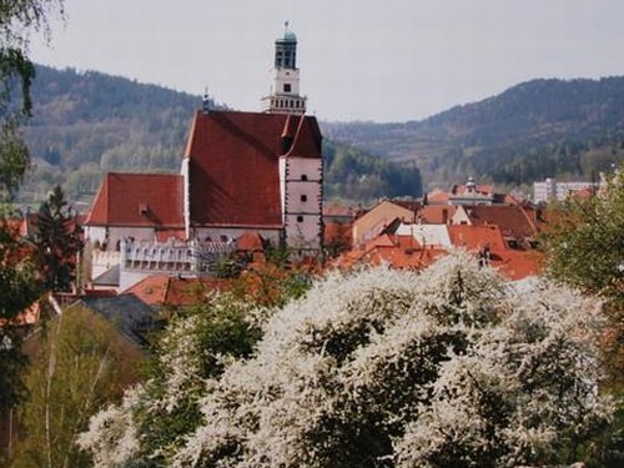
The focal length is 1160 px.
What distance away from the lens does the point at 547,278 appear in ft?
63.8

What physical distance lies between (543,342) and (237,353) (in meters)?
7.32

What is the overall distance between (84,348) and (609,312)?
14797mm

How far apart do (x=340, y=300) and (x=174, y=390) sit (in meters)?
5.07

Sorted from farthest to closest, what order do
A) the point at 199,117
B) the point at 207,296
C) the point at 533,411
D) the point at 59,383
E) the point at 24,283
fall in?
the point at 199,117
the point at 59,383
the point at 207,296
the point at 24,283
the point at 533,411

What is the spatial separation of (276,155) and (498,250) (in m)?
19.7

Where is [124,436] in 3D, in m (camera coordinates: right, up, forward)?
(-3.44, -3.70, 21.19)

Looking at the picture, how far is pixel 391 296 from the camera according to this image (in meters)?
16.4

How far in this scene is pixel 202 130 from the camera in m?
71.8

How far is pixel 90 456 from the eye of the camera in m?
25.9

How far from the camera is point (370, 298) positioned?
649 inches

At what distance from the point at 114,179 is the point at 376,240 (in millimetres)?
18690

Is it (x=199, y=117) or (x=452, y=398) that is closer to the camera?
(x=452, y=398)

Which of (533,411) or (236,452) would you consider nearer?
(533,411)

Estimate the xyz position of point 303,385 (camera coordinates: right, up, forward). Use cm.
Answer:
(-11, -201, 1539)

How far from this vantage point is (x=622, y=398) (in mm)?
15740

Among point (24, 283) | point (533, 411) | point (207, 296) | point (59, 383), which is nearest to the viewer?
point (533, 411)

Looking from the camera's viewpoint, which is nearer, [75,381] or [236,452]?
[236,452]

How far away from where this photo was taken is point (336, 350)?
16329mm

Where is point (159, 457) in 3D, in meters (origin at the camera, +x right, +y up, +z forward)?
(-2.65, -3.87, 20.08)

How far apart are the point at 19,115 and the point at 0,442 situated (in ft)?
65.5

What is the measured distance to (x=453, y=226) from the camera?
3097 inches

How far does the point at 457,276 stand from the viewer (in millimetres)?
15877
